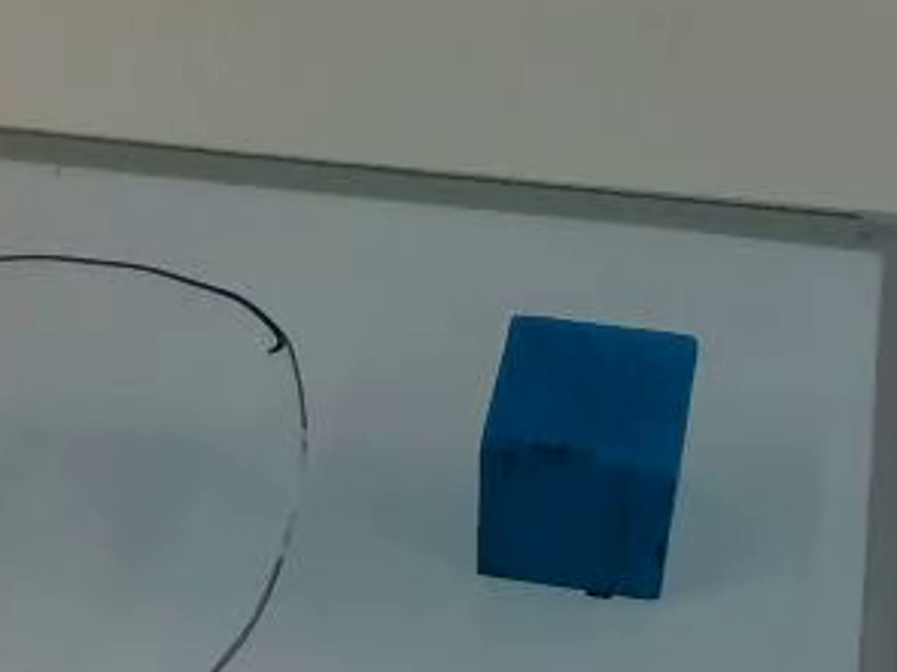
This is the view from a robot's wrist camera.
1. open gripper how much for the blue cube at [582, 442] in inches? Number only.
1.9
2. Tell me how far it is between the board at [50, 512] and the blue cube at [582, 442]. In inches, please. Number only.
6.1
